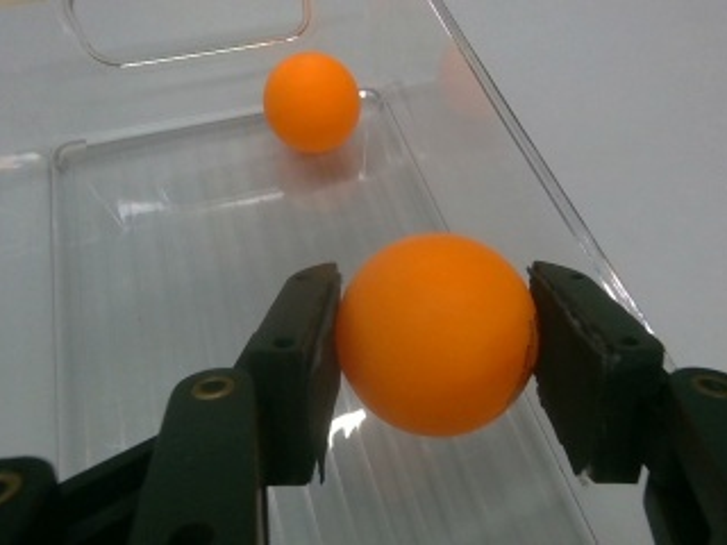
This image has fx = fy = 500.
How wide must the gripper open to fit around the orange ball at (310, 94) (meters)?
About 0.038 m.

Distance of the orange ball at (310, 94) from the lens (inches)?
Approximately 7.5 in.

